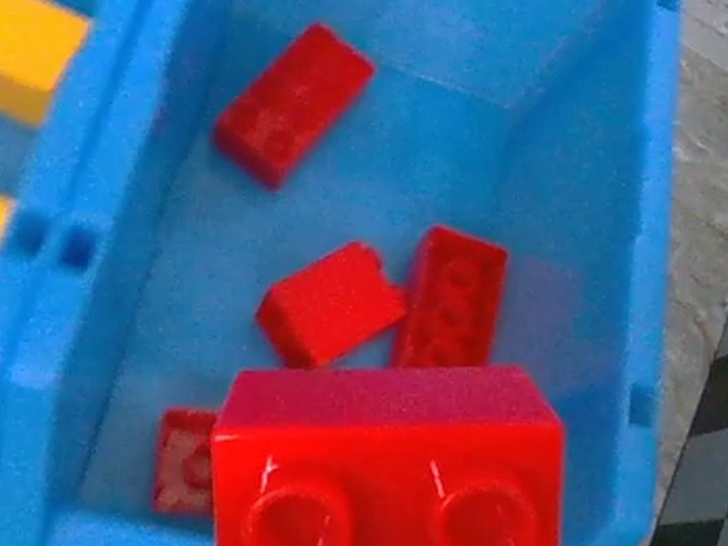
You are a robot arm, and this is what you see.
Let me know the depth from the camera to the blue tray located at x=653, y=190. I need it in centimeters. About 22.9 centimeters.
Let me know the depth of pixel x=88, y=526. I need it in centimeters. About 21.2 centimeters.
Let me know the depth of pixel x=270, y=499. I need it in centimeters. About 6.0 centimeters.
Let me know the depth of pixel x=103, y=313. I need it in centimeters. About 20.5 centimeters.
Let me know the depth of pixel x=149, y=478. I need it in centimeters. About 27.0 centimeters.
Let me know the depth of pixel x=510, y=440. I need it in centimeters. About 6.3 centimeters.
